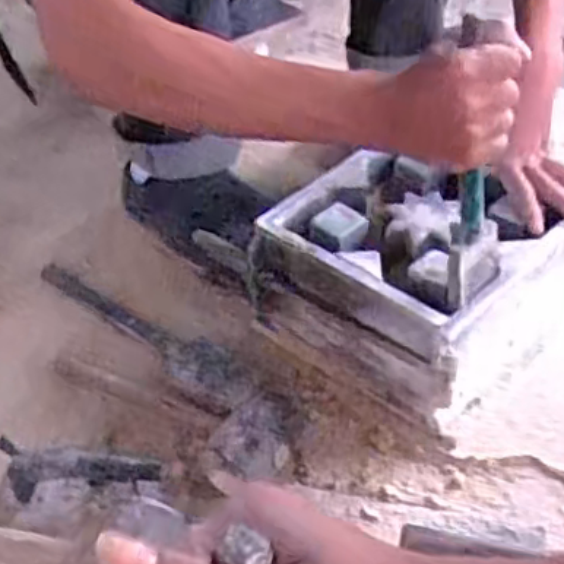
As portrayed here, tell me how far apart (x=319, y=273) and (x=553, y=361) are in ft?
0.784

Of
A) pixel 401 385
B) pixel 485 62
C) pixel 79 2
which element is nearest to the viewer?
pixel 485 62

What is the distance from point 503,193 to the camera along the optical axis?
2.536 feet

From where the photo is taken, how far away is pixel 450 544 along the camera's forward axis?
0.594 meters

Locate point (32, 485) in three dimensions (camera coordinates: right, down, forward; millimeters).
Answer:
(-217, 177, 740)

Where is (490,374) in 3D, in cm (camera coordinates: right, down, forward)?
(19.2, 8.5, 78.2)

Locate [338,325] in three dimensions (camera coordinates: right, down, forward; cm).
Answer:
(5.1, 4.0, 78.1)

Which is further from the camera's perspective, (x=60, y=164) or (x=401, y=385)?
(x=60, y=164)

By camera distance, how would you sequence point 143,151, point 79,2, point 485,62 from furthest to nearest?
point 143,151 > point 79,2 > point 485,62

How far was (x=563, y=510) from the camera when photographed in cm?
68.7

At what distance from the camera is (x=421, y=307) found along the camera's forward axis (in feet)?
2.245

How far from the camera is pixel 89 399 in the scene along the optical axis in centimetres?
83.9

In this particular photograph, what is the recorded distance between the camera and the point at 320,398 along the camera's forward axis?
0.790 metres

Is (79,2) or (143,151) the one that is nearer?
(79,2)

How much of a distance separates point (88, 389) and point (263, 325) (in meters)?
0.185

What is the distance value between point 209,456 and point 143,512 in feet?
0.242

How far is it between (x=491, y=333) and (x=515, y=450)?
0.394 ft

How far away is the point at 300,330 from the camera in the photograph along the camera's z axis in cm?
82.4

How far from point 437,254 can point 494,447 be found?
6.85 inches

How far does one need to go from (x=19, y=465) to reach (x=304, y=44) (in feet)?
2.618

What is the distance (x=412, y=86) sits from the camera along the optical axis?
0.583 metres

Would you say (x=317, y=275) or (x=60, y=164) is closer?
(x=317, y=275)

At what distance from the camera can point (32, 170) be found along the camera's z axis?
45.03 inches
